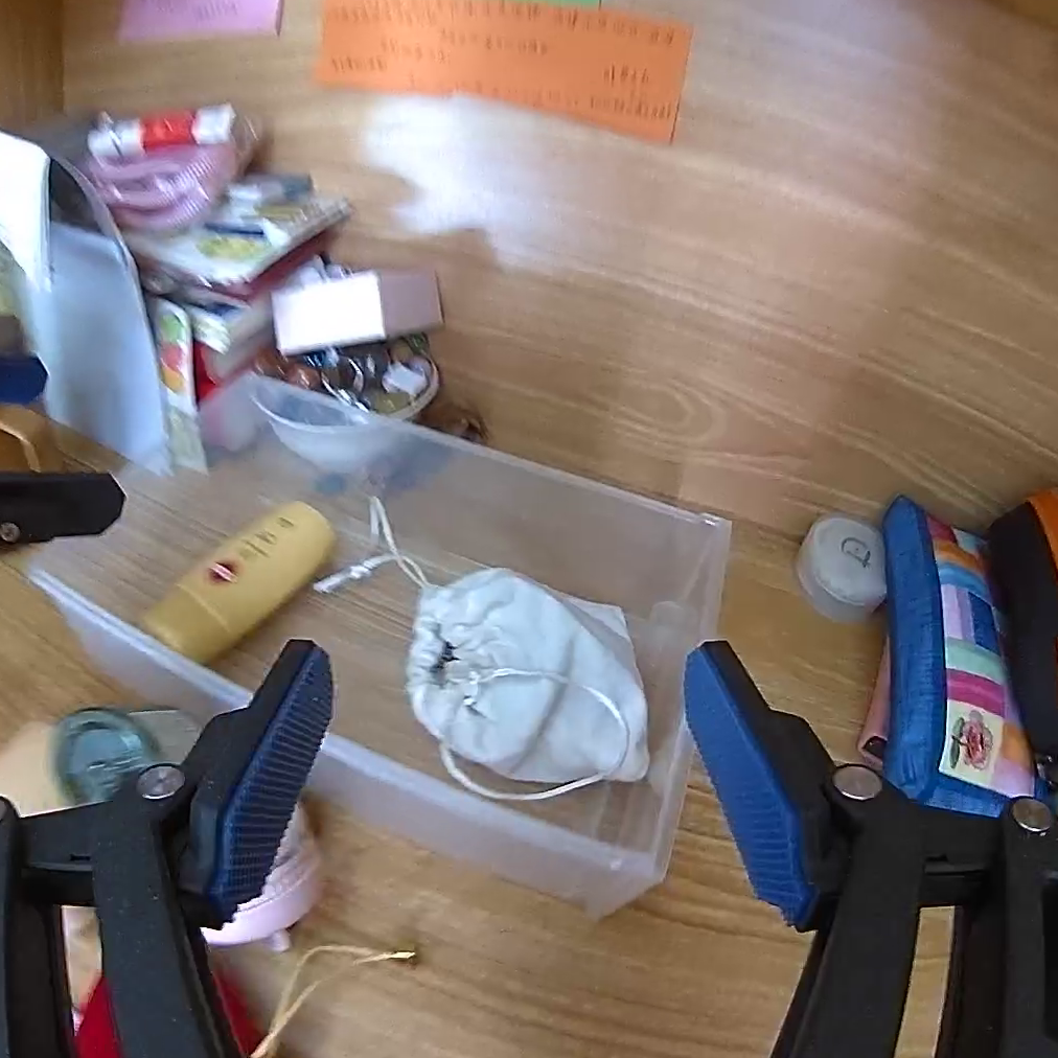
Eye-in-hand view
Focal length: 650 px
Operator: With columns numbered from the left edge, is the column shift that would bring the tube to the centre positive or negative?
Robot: positive
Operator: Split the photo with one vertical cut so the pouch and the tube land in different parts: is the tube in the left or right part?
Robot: left
